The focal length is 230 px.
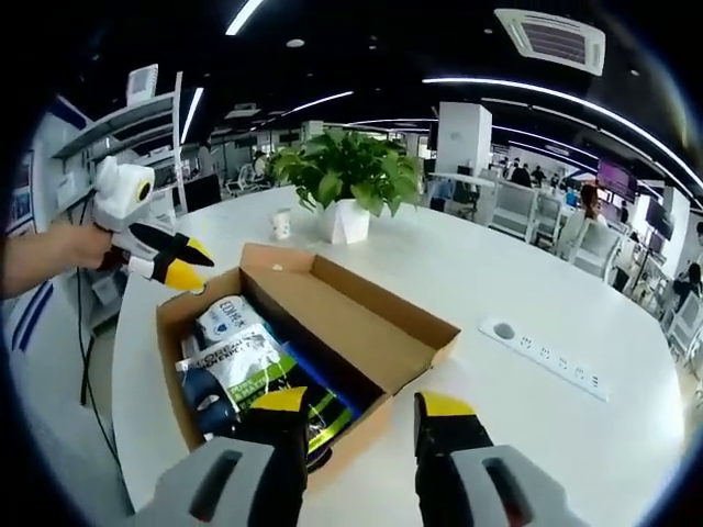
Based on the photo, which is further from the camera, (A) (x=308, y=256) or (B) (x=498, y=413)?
(A) (x=308, y=256)

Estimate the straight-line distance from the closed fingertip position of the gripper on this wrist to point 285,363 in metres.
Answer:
0.120

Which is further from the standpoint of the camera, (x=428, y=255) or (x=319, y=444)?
(x=428, y=255)

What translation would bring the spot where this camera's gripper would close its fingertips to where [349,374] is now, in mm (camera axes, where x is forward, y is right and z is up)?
(61, -21, -22)

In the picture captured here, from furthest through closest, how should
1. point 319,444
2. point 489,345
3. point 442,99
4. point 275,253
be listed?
point 442,99 → point 275,253 → point 489,345 → point 319,444

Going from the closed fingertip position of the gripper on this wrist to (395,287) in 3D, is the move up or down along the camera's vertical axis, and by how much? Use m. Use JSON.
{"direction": "up", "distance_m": 0.050}

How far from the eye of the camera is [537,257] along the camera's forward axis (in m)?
0.611

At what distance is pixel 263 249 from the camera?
349 mm

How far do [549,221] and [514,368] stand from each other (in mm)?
2725

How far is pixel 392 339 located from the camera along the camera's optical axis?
0.937 feet

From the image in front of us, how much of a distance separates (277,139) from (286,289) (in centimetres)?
712.2

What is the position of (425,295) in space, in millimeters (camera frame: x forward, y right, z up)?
(422, 121, -21)

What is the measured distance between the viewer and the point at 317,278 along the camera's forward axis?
428mm

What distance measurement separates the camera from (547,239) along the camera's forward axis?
2.078 meters

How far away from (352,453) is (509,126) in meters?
7.055

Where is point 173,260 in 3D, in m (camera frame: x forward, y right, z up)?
(0.184, -0.197, 0.025)

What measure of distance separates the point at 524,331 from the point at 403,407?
26.6 cm

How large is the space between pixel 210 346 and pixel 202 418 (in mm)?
94

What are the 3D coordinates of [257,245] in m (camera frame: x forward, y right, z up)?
(0.340, -0.164, 0.062)

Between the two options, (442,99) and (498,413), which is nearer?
(498,413)

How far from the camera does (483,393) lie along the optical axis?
24.1cm

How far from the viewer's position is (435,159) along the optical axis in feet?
15.787

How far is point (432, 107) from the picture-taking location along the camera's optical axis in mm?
4341

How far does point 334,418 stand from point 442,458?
13.6cm

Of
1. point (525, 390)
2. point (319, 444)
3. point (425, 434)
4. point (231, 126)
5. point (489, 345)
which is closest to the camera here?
point (425, 434)

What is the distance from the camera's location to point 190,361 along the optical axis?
0.187 meters

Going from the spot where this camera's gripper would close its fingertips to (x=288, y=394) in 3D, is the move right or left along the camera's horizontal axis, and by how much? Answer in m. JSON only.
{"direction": "left", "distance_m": 0.045}
